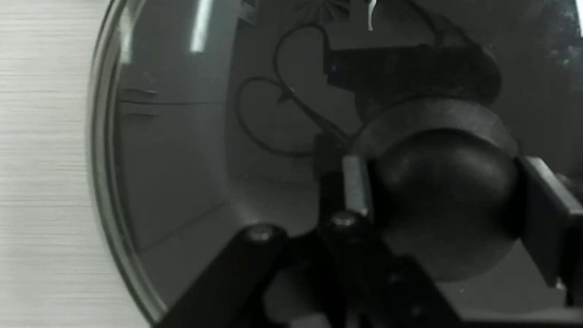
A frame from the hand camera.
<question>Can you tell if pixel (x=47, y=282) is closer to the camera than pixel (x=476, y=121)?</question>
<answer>no</answer>
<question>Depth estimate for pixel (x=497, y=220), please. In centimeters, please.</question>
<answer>about 15.1 cm</answer>
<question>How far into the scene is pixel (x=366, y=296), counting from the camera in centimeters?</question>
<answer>about 9.7 cm</answer>
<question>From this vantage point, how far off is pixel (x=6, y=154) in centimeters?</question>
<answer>about 35.3 cm</answer>
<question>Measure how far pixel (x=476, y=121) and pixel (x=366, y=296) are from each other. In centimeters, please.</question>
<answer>about 8.5 cm</answer>
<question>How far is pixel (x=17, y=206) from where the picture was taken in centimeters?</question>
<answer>about 36.2 cm</answer>
